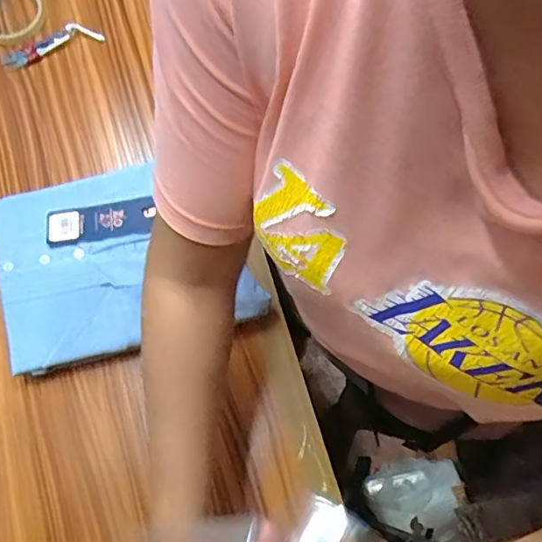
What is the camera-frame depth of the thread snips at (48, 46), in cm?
65.1
